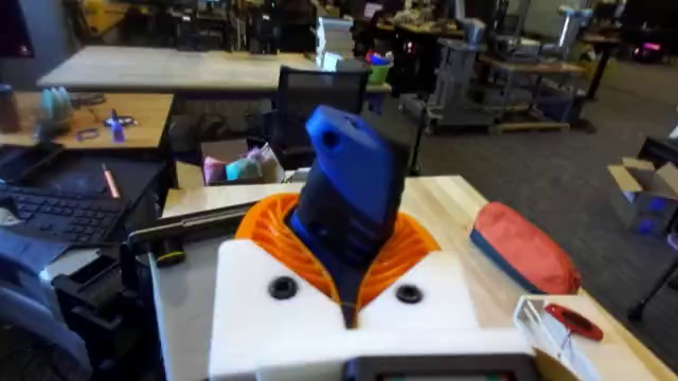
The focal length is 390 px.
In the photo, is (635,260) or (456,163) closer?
(635,260)

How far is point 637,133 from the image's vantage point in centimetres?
474.3

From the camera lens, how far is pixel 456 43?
401.3 centimetres

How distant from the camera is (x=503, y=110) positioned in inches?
168.80

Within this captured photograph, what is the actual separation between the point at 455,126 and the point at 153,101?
3384 mm

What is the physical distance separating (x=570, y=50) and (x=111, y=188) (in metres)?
4.918

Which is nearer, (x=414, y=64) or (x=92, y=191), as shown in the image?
(x=92, y=191)

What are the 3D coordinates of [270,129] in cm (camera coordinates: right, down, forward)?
(-35.9, -27.3, 190.9)

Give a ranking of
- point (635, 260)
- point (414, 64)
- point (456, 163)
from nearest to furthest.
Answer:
point (635, 260)
point (456, 163)
point (414, 64)

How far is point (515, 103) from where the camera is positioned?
15.127 feet

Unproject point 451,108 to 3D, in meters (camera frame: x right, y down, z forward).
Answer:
(1.185, -0.839, 4.238)

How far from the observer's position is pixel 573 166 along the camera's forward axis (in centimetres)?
367.7

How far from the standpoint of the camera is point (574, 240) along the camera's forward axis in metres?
2.601

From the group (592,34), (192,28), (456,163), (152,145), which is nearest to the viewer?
(152,145)

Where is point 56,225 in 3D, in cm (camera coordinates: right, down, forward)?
(-54.0, 7.7, 72.7)

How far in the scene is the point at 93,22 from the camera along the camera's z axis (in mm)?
3424

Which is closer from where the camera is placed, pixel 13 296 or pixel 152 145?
pixel 13 296

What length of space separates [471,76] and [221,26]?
8.509 ft

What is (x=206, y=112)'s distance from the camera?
2720 millimetres

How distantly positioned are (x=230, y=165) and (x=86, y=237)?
46.6cm

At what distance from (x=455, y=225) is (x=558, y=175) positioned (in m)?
3.106

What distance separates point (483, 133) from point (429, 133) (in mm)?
650

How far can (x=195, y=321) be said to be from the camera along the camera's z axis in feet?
0.951
